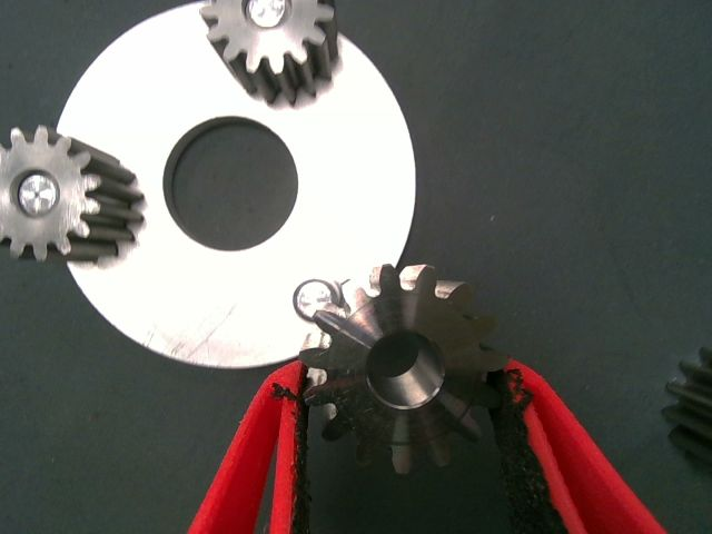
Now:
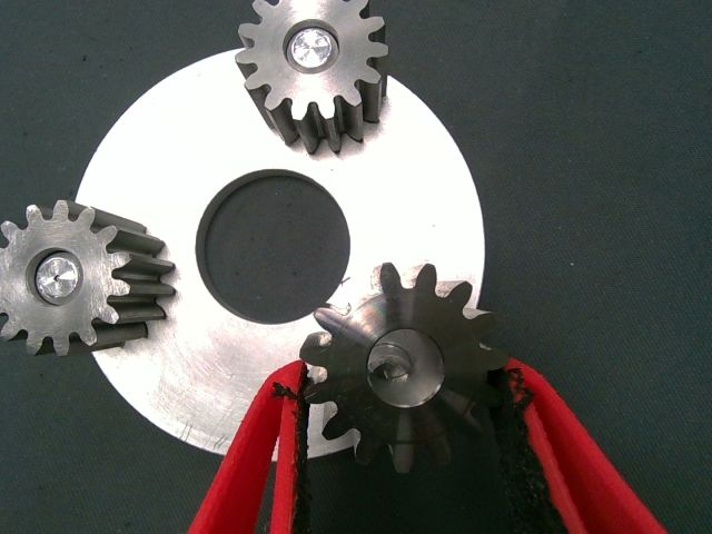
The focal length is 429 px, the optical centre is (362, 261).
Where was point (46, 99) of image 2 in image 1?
[28, 35]
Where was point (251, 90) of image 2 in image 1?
[213, 42]
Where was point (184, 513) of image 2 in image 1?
[145, 408]
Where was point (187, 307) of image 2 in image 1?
[153, 233]
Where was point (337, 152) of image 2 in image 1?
[293, 104]
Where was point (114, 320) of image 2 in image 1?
[85, 234]
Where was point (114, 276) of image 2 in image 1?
[86, 196]
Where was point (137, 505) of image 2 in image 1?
[105, 399]
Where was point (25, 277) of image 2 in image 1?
[9, 192]
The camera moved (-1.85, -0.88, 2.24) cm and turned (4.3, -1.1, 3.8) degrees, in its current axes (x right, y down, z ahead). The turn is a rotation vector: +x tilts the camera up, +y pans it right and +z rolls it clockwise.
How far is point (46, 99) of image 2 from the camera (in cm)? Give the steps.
In image 1: (28, 35)
Lens distortion: small
Corrected for the turn = (28, 35) rotated by (-4.3, 1.1, -3.8) degrees = (39, 98)
Shift in x = 39 - 46 = -7 px, too small to triangulate
Estimated depth ~ 15.7 cm
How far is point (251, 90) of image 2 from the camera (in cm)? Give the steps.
In image 1: (213, 42)
Lens distortion: small
Corrected for the turn = (213, 42) rotated by (-4.3, 1.1, -3.8) degrees = (214, 92)
Shift in x = 214 - 251 = -37 px
Pixels from centre = 214 - 362 = -148 px
Depth = (focal length * move right - pixels from centre * move ahead) / shift = (429 * (-1.85) - (-148) * 2.24) / (-37) = (-793.65 - (-331.52)) / (-37) = -462.13 / (-37) = 12.5 cm
